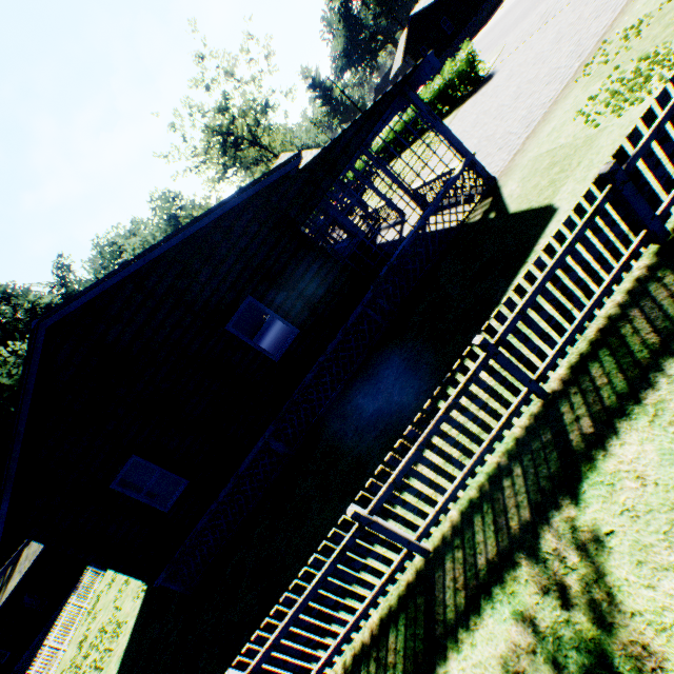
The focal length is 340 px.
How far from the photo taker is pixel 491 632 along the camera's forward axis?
3.28 meters

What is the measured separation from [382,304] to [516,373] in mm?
5483

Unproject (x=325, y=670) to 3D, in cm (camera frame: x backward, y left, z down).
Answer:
(-442, 14, 437)

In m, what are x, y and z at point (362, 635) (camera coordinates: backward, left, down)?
(-4.40, -0.34, 3.90)

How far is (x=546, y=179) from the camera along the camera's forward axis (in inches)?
289

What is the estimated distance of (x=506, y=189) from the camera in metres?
8.62

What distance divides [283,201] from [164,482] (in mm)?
11292

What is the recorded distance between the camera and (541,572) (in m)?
3.23

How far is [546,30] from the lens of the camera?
14.4 metres

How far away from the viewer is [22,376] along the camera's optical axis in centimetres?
716

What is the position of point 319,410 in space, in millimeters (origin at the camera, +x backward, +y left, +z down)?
(-9586, 494, 2082)

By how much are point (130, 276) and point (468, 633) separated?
8.73 metres

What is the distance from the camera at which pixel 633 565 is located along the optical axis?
2762 millimetres

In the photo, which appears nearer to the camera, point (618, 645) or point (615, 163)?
point (618, 645)

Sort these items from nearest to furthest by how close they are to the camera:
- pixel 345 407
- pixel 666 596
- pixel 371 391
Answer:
1. pixel 666 596
2. pixel 371 391
3. pixel 345 407

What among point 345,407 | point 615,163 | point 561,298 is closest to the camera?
point 615,163

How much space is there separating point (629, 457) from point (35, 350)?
10.1 meters

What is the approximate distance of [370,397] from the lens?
7961 mm

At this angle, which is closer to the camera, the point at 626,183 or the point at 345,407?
the point at 626,183

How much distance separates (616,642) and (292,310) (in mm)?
7664

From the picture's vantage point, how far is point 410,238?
9031 millimetres

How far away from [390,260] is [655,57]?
6.46 metres

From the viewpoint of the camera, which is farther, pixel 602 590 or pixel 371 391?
pixel 371 391
